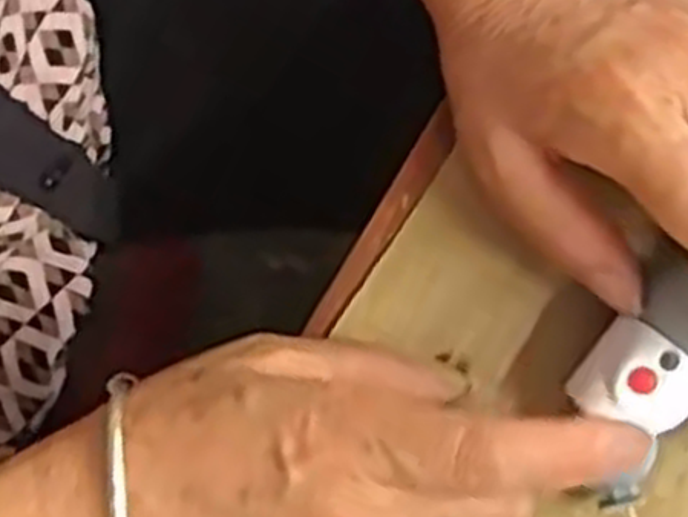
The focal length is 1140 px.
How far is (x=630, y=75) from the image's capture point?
291 mm

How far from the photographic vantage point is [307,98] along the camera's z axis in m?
0.514

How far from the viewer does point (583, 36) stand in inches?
11.80

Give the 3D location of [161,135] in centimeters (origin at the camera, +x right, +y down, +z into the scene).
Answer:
(-8.4, -5.7, 52.7)

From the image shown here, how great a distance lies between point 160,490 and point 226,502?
0.018 meters

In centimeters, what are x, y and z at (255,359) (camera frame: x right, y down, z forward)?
(-2.4, 2.7, 31.4)

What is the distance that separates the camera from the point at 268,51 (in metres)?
0.509

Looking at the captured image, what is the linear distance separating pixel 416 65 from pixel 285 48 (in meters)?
0.059

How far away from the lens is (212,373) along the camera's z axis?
1.024ft

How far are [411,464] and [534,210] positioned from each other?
8.1cm

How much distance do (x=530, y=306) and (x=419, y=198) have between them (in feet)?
0.158

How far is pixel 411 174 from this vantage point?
36.1 centimetres

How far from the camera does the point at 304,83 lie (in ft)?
1.679

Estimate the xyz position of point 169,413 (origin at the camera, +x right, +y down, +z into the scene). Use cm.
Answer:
(-4.6, 4.1, 30.8)

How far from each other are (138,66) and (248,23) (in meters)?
0.055

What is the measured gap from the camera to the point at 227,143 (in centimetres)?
52.5

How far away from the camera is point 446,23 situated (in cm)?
33.1
